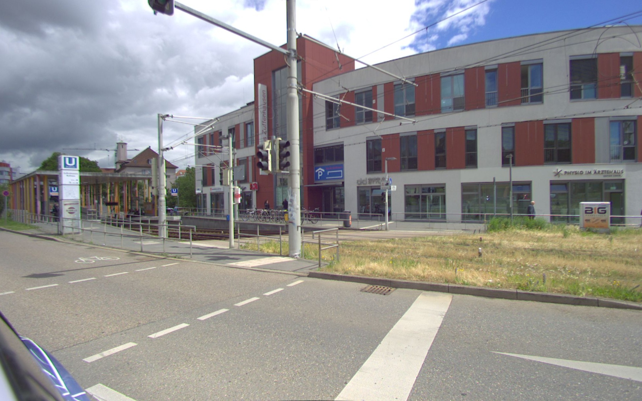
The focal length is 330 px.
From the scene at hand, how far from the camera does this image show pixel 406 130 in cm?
2539

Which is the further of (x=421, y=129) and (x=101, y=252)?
(x=421, y=129)

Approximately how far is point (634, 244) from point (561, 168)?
39.8ft

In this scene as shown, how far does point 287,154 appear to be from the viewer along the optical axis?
29.0ft

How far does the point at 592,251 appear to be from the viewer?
1039 centimetres

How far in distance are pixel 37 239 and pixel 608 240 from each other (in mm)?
25887

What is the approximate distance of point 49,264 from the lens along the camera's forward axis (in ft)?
31.7

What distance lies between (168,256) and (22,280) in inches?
151

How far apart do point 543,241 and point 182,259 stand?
42.1 feet

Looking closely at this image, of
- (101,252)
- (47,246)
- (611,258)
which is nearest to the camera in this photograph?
(611,258)

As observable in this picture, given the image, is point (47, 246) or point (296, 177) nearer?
point (296, 177)

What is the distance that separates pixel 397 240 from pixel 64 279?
1099 centimetres

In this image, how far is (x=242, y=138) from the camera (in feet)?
127

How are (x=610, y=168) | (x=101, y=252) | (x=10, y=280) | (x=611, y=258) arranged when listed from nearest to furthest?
(x=10, y=280)
(x=611, y=258)
(x=101, y=252)
(x=610, y=168)

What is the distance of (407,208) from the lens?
25.6 meters

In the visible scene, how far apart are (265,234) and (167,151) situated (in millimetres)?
8622

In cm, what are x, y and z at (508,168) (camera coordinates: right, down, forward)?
(1302, -204, 2257)

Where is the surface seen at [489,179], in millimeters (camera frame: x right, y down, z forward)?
(11958, -1325, 23007)

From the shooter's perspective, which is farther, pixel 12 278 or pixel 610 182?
pixel 610 182

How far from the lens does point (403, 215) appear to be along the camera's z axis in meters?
25.6

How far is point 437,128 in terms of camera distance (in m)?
24.3

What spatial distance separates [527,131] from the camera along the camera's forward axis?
22.2 metres

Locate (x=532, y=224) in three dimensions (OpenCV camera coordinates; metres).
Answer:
(11.01, 1.25, 16.97)
